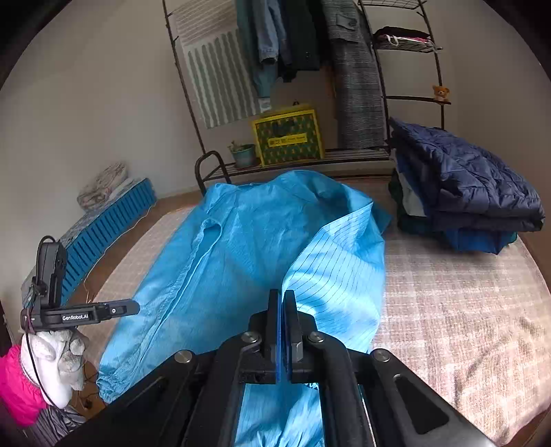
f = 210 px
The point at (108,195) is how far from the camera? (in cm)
161.2 centimetres.
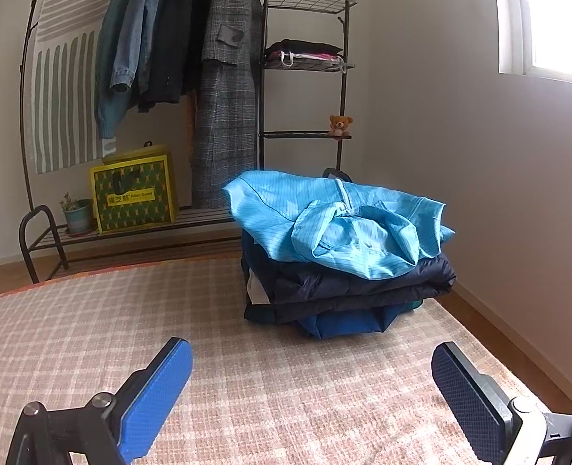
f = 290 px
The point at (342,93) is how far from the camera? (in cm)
125.2 centimetres.
